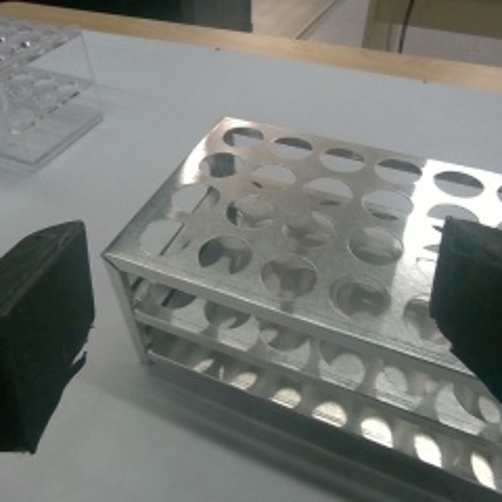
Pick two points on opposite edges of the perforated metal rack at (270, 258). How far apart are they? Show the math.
Real span: about 11.5 cm
Edges: (356, 435), (416, 157)
Apparent span = sqrt((416 - 356)^2 + (435 - 157)^2) = 284 px
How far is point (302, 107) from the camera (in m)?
0.372
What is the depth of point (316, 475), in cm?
17.5
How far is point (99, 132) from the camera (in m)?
0.357
